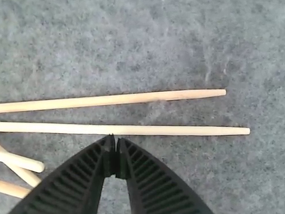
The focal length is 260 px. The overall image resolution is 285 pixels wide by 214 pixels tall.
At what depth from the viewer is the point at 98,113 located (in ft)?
0.511

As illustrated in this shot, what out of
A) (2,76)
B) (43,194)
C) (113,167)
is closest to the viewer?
(43,194)

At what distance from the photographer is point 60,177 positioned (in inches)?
3.81

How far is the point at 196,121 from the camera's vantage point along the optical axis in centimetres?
16.1

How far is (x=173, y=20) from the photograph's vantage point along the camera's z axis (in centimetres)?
16.3

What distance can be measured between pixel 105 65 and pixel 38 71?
4.0 cm

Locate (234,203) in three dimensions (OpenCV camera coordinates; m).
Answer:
(0.056, 0.059, 0.160)

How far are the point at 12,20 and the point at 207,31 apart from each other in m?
0.120

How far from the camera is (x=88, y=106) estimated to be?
0.155m

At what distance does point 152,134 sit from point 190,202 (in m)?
0.069

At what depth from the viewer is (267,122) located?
16.6cm

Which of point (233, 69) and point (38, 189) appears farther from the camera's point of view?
point (233, 69)

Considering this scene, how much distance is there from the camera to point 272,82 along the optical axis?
0.167m

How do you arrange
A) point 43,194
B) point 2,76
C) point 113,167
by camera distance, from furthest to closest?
point 2,76
point 113,167
point 43,194

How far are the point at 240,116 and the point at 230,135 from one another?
1.4 cm

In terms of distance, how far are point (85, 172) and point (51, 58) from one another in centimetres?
8.2

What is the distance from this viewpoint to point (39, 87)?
15.3cm

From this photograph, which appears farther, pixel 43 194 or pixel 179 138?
pixel 179 138

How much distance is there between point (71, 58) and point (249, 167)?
12.8cm

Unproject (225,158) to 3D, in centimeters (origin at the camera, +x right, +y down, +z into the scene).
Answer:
(5.1, 3.2, 16.1)

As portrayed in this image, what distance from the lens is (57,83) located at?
0.155 m

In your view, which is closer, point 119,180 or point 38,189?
point 38,189

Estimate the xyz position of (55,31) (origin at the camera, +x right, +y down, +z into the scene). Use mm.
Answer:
(-53, -46, 156)
